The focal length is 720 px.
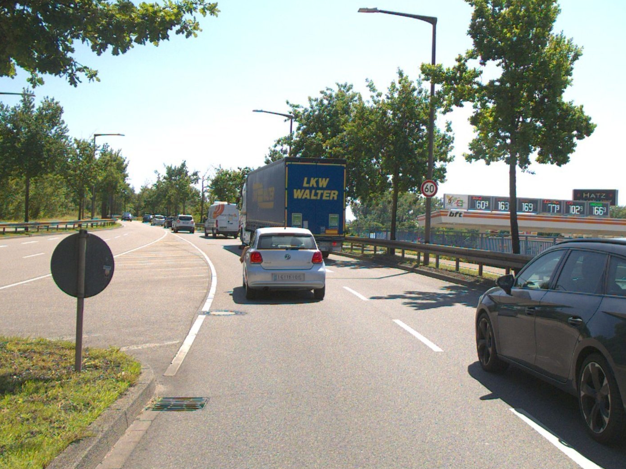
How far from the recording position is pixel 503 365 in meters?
7.67

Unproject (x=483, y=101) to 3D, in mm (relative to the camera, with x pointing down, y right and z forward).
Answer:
(-3164, 4260, 17968)

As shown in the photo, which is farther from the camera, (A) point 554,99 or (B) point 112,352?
(A) point 554,99

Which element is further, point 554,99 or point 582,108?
point 582,108

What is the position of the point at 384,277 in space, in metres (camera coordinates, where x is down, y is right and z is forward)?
(1.19, 2.09, 20.98)

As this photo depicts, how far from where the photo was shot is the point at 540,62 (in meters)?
17.4

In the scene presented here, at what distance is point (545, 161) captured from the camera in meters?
19.9

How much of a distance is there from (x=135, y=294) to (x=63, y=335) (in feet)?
18.0

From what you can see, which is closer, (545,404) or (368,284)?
(545,404)

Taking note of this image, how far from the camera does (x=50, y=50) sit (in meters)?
6.85

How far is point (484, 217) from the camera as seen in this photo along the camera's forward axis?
49767mm

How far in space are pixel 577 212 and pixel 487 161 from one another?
33.2 m

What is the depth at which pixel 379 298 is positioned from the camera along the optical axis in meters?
15.3

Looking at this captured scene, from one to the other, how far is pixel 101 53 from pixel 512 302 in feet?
16.2

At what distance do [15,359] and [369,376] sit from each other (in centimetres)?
365

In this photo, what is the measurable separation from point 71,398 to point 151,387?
882 mm

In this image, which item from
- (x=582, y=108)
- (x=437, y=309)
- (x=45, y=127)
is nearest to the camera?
(x=437, y=309)

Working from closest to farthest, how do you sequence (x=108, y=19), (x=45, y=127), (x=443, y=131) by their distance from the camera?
(x=108, y=19) < (x=443, y=131) < (x=45, y=127)

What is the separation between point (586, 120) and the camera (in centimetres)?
1907

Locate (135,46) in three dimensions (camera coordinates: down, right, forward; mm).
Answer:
(-1999, -1981, 8115)

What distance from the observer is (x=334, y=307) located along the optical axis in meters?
13.9

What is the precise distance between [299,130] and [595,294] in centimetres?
3780

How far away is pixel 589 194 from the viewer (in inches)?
2119
